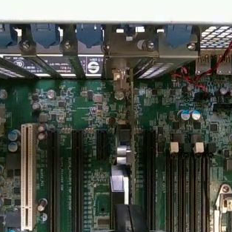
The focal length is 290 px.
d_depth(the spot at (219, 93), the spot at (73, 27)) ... 120 millimetres.
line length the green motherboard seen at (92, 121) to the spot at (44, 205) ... 81 millimetres.
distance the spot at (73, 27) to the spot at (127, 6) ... 45 millimetres.
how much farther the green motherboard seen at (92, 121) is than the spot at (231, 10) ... 150 millimetres.
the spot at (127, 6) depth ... 100 millimetres.
